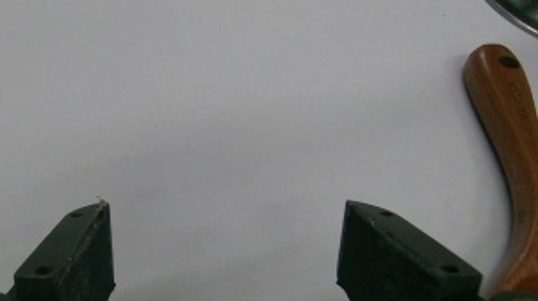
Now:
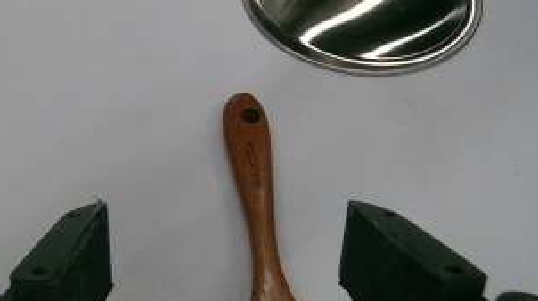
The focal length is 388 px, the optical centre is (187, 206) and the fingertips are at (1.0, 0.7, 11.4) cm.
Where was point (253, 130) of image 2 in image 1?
[514, 74]
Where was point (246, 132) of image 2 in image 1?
[506, 74]
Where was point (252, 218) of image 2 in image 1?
[522, 146]
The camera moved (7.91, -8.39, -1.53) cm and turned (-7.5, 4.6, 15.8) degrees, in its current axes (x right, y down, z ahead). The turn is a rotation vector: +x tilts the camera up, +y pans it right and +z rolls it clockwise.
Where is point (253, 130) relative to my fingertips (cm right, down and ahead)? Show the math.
In image 1: (514, 74)
Lens distortion: small
With the camera's turn undone = (514, 74) rotated by (7.5, -4.6, -15.8) degrees = (430, -58)
Parallax in y = -58 - 130 = -188 px
Pixels from centre = -58 - 206 = -264 px
Depth = (focal length * move down - pixels from centre * move ahead) / parallax = (388 * (-8.39) - (-264) * (-1.53)) / (-188) = (-3255.32 - 403.92) / (-188) = -3659.24 / (-188) = 19.5 cm
Right of the camera = (x - centre x) * depth / focal length = (253 - 187) * 19.5 / 388 = 3.3 cm
Down from the camera = (y - centre y) * depth / focal length = (130 - 206) * 19.5 / 388 = -3.8 cm
Offset = (right, down, depth) - fingertips = (3.3, -3.8, 19.5) - (1.0, 0.7, 11.4) = (2.3, -4.5, 8.1) cm
If I closed now, would that point be between the fingertips? no
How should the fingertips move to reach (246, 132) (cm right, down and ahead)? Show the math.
In image 1: (506, 74)
Lens distortion: small
With the camera's turn undone = (506, 74) rotated by (7.5, -4.6, -15.8) degrees = (422, -56)
Parallax in y = -56 - 132 = -188 px
Pixels from centre = -56 - 206 = -262 px
Depth = (focal length * move down - pixels from centre * move ahead) / parallax = (388 * (-8.39) - (-262) * (-1.53)) / (-188) = (-3255.32 - 400.86) / (-188) = -3656.18 / (-188) = 19.4 cm
Right of the camera = (x - centre x) * depth / focal length = (246 - 187) * 19.4 / 388 = 2.9 cm
Down from the camera = (y - centre y) * depth / focal length = (132 - 206) * 19.4 / 388 = -3.7 cm
Offset = (right, down, depth) - fingertips = (2.9, -3.7, 19.4) - (1.0, 0.7, 11.4) = (1.9, -4.4, 8.0) cm
If I closed now, would that point be between the fingertips? no
